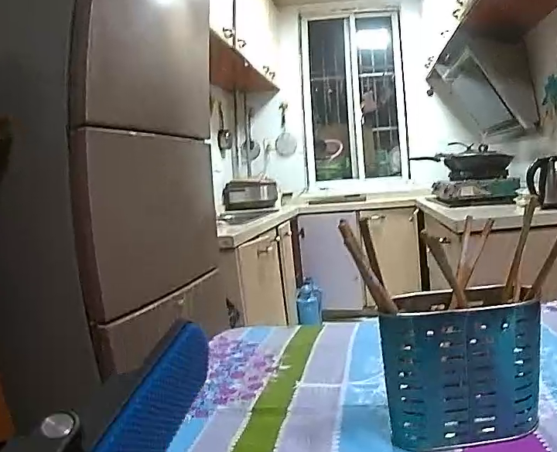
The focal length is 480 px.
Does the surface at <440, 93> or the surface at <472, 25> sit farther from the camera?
the surface at <440, 93>

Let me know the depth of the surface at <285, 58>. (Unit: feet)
11.6 ft

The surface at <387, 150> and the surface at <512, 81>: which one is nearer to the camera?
the surface at <512, 81>

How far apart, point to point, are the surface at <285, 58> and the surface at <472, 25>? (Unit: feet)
6.0 ft

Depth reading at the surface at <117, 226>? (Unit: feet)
2.9 ft

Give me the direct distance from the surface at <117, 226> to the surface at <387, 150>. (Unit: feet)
9.9 ft

